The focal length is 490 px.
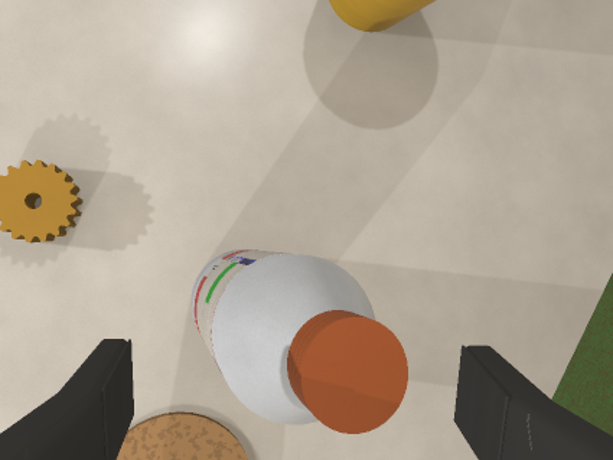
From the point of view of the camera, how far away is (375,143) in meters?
0.31

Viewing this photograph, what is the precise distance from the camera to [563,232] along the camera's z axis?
0.35 metres

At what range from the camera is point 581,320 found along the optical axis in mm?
355

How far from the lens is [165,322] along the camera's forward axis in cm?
26.7

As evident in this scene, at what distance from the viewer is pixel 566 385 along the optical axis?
54.81 inches

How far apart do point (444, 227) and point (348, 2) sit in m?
0.15

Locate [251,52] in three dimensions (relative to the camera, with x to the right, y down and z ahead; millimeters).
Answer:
(-33, -107, 286)

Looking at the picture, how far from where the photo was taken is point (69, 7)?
254mm

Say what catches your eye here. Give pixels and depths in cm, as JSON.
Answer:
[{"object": "gear", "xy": [25, 196], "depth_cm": 22.5}, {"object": "bottle", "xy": [323, 354], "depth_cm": 12.9}]

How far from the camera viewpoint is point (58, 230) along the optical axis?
23.0 cm

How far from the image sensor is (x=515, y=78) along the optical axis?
1.130 ft

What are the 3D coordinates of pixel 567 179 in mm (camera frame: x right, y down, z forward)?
(176, -35, 355)

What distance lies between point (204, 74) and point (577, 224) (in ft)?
0.89
